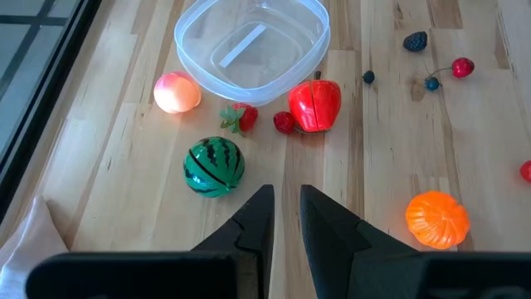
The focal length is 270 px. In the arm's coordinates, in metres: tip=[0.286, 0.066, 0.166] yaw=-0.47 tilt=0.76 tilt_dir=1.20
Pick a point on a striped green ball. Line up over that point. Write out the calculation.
Striped green ball: at (214, 166)
Spot straight below the gripper: (295, 240)
Error right in the picture ≈ -0.073 m
Error up in the picture ≈ 0.062 m
Picture right, in the arm's axes = (cos(yaw), sin(yaw)) = (cos(-0.47), sin(-0.47)) = (0.892, -0.453)
Picture up, in the arm's axes = (-sin(yaw), cos(yaw)) = (0.453, 0.892)
Move = error right × picture right + error up × picture up = -0.073 × (0.892, -0.453) + 0.062 × (0.453, 0.892) = (-0.037, 0.088) m
Goal = tip + move = (0.286, 0.066) + (-0.037, 0.088) = (0.249, 0.154) m
Length of the move = √((-0.037)² + 0.088²) = 0.095 m
Already lined up (within 0.02 m)? 0.095 ≥ 0.02, so no
